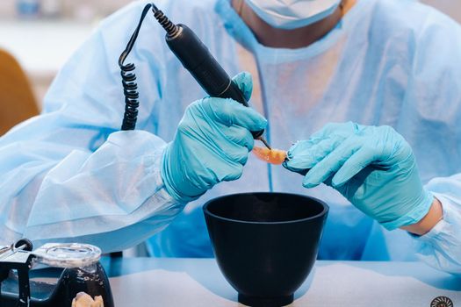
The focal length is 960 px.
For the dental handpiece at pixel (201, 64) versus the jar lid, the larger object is the dental handpiece.
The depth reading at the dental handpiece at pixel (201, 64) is one hundred one centimetres.
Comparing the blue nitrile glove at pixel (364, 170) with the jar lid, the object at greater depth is the blue nitrile glove.
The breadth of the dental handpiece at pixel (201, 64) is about three centimetres.
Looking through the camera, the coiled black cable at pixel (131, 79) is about one hundred eleven centimetres away.
